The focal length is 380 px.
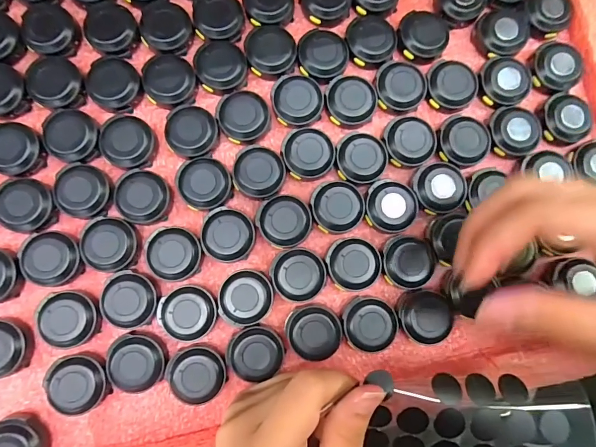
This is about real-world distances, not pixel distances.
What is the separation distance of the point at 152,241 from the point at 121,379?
7.2 cm

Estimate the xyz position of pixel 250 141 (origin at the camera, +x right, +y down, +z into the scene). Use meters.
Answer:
(-0.028, -0.048, 0.224)

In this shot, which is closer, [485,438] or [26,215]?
[485,438]

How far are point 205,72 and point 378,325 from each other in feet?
0.56

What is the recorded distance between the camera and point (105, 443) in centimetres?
20.8

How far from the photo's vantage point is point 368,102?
21.8 cm

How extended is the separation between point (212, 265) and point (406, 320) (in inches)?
4.38

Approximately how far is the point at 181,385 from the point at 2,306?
0.350 ft

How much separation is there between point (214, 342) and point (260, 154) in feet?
0.36

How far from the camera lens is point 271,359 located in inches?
8.03

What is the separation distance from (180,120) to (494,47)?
18.9 centimetres

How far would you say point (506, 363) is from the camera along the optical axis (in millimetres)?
208

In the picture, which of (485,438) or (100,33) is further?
(100,33)

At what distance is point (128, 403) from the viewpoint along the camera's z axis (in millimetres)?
209

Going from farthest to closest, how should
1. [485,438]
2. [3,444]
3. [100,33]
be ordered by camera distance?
[100,33], [3,444], [485,438]

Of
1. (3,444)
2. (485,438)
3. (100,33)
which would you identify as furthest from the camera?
(100,33)

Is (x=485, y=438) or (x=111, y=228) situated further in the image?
(x=111, y=228)

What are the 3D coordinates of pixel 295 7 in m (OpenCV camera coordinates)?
(-0.002, -0.133, 0.233)

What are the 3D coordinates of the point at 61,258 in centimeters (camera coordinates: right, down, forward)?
(-12.5, 1.8, 20.5)

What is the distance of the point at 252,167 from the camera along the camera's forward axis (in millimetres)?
213

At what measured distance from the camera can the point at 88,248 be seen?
204 mm

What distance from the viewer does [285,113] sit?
21.9 cm

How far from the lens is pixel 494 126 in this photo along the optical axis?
0.725 feet
